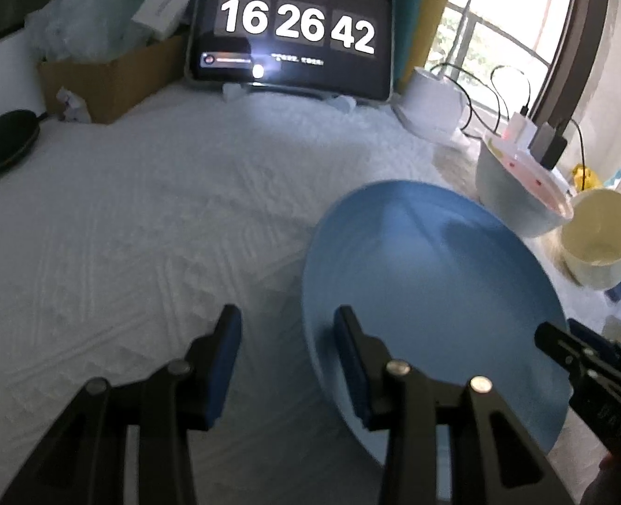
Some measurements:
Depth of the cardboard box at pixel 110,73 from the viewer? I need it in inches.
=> Around 6.4 inches.
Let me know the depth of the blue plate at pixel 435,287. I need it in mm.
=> Around 162 millimetres.
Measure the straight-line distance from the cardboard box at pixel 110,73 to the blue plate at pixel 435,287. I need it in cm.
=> Around 30.1 centimetres.
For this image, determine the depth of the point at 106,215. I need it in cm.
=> Around 14.1 centimetres.
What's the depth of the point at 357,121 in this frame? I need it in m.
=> Around 0.288 metres.
